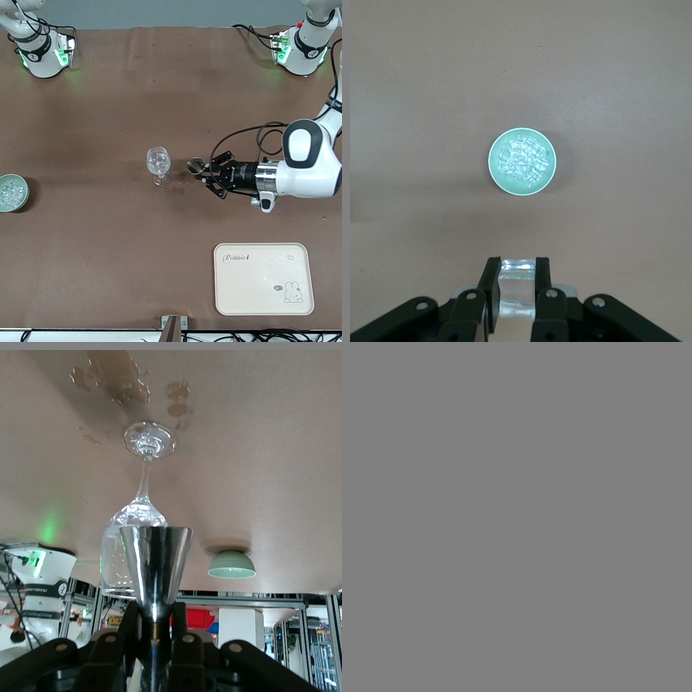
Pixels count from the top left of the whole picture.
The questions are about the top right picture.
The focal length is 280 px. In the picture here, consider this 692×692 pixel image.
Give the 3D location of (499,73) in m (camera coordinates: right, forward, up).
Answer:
(-0.045, 0.579, 0.205)

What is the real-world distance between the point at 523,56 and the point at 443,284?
541mm

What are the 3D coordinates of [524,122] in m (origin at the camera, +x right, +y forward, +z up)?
(0.009, 0.587, 0.102)

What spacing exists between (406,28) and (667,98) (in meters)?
0.564

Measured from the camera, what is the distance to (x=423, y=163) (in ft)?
2.027

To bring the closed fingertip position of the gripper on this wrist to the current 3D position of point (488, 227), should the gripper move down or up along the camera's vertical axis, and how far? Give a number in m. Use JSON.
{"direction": "down", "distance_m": 0.067}

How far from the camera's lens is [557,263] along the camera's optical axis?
62.0cm

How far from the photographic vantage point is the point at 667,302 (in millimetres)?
610

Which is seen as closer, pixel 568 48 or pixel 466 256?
pixel 568 48

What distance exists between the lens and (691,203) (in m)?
0.578

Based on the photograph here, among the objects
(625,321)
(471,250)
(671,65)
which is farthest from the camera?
(471,250)

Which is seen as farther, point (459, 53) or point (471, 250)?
point (471, 250)

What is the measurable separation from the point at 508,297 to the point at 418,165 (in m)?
0.528

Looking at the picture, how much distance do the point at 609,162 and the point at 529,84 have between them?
0.237 m

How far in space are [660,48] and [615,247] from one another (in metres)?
0.433

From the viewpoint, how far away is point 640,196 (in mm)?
585

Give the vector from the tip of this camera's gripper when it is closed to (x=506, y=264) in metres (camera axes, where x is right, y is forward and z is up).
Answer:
(-0.006, -0.013, 0.009)

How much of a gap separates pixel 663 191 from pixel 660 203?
27 mm

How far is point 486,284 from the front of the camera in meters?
0.128

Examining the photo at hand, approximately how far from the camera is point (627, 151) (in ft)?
1.889

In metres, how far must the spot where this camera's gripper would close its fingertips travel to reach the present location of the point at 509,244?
0.473

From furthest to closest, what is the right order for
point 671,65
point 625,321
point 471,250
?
1. point 471,250
2. point 671,65
3. point 625,321

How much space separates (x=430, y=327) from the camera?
4.23 inches

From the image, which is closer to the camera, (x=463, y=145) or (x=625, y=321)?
(x=625, y=321)

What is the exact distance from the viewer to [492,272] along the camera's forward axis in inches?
5.57

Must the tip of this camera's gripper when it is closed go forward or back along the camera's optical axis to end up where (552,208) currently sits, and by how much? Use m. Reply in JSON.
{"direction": "forward", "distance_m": 0.441}

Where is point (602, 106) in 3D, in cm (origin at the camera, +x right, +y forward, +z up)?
(17.0, 56.9, 13.5)
